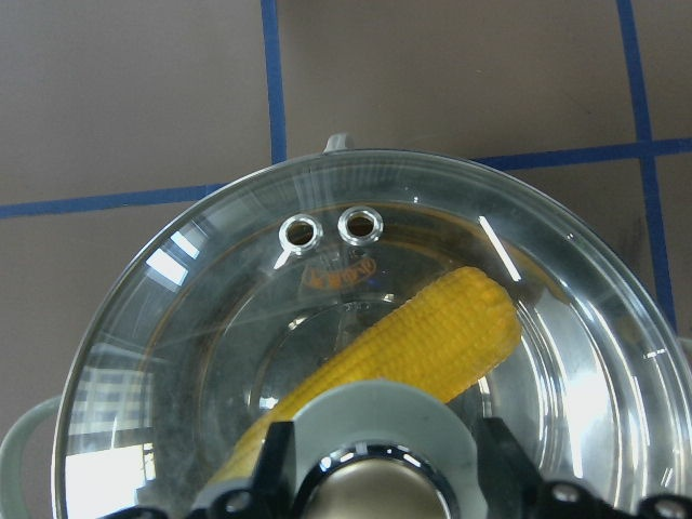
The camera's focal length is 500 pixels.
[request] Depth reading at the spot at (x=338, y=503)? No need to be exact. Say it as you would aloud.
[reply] One hundred thirty-two millimetres
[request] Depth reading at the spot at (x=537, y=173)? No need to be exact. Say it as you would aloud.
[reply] Three hundred twenty-six millimetres
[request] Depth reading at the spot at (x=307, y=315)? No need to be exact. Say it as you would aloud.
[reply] Two hundred seventy-one millimetres
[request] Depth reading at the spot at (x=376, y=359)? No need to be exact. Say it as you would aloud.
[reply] Two hundred thirty-six millimetres
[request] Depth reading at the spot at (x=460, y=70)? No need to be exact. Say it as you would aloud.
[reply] Three hundred thirty-three millimetres
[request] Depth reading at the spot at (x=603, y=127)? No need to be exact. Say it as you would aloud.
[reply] Three hundred twenty-seven millimetres
